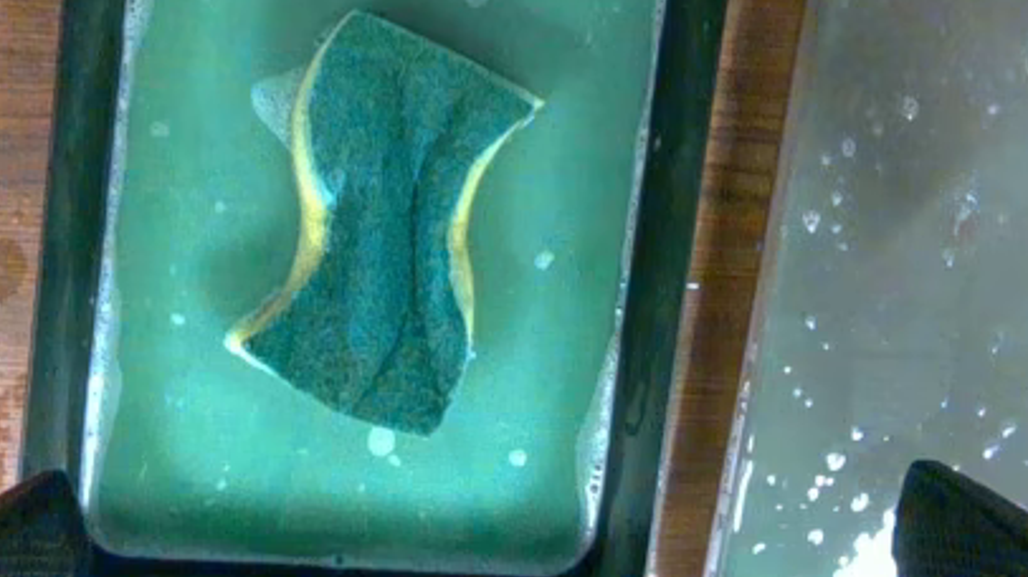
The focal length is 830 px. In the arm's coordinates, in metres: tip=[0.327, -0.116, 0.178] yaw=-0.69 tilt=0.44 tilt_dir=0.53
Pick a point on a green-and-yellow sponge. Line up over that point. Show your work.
Green-and-yellow sponge: at (381, 221)
Spot straight below the gripper: (413, 303)
Error right in the picture ≈ -0.010 m
Error up in the picture ≈ 0.025 m
Picture right, in the arm's axes = (cos(yaw), sin(yaw)) = (cos(-0.69), sin(-0.69)) = (0.771, -0.637)
Picture up, in the arm's axes = (-sin(yaw), cos(yaw)) = (0.637, 0.771)
Move = error right · picture right + error up · picture up = -0.010 · (0.771, -0.637) + 0.025 · (0.637, 0.771) = (0.008, 0.026) m
Target = tip + move = (0.327, -0.116) + (0.008, 0.026) = (0.335, -0.090) m
Distance to move = √(0.008² + 0.026²) = 0.027 m
Lined up before moving (within 0.02 m)? 0.027 ≥ 0.02, so no
